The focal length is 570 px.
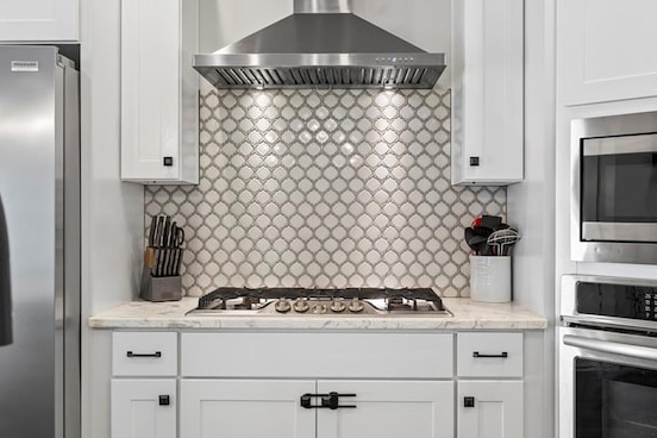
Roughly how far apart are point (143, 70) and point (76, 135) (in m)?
0.41

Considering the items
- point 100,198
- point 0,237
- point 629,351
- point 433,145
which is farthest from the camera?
point 433,145

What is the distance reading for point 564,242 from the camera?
1.95 m

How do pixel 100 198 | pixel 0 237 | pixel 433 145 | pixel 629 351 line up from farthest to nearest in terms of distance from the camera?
pixel 433 145 > pixel 100 198 > pixel 629 351 > pixel 0 237

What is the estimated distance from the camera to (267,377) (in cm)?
205

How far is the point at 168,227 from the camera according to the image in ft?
8.11

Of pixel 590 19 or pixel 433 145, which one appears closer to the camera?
pixel 590 19

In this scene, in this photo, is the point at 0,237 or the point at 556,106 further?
the point at 556,106

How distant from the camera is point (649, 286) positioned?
69.4 inches

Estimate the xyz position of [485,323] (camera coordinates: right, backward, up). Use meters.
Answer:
(0.56, -2.02, -0.37)

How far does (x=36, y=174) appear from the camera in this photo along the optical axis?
6.24 ft

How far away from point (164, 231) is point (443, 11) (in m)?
1.61

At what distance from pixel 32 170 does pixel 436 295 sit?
5.19 feet

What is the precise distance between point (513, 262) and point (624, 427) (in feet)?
2.68

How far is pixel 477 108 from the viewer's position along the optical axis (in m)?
2.29

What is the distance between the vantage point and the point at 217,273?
8.74 ft

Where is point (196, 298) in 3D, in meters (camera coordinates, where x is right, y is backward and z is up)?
(-0.61, -2.63, -0.37)

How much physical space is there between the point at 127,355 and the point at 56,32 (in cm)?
121

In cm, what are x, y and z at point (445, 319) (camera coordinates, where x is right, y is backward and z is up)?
(42, -203, -36)

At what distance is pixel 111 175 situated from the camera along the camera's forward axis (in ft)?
7.43

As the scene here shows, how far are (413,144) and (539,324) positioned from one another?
1.02m

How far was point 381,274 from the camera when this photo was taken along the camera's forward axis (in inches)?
104

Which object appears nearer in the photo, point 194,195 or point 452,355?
point 452,355
